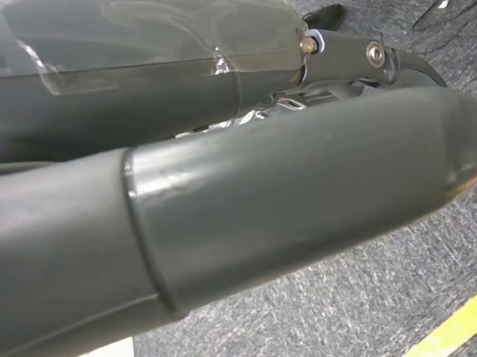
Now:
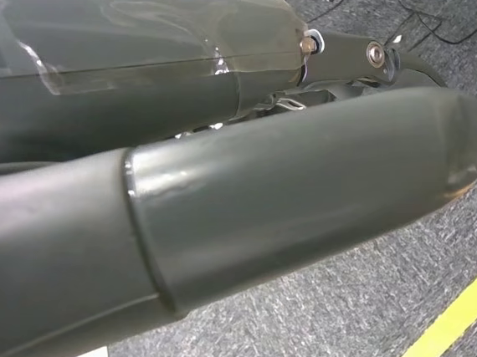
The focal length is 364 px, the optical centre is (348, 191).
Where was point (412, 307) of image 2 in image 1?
[441, 287]
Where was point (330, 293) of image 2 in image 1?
[355, 267]
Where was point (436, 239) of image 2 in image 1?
[472, 220]
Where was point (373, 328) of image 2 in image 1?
[398, 306]
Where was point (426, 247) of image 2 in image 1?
[460, 228]
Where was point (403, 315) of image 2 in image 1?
[431, 295]
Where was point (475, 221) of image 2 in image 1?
out of view
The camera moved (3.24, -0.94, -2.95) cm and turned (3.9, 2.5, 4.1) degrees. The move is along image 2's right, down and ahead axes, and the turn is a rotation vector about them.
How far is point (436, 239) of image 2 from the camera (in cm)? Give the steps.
In image 1: (472, 220)
Lens distortion: small
Without the rotation = (472, 220) rotated by (-3.9, -2.5, -4.1) degrees = (458, 236)
Disparity in x = 458 - 436 = 22 px
Pixels from centre = 458 - 348 = 110 px
Depth = (focal length · move right - pixels from centre · move ahead) / disparity = (364 · 3.24 - 110 · (-2.95)) / 22 = (1179.36 - (-324.5)) / 22 = 1503.86 / 22 = 68.4 cm
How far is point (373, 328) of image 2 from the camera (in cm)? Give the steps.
In image 1: (398, 306)
Lens distortion: small
Without the rotation = (398, 306) rotated by (-3.9, -2.5, -4.1) degrees = (392, 330)
Disparity in x = 392 - 373 = 19 px
Pixels from centre = 392 - 348 = 44 px
Depth = (focal length · move right - pixels from centre · move ahead) / disparity = (364 · 3.24 - 44 · (-2.95)) / 19 = (1179.36 - (-129.8)) / 19 = 1309.16 / 19 = 68.9 cm
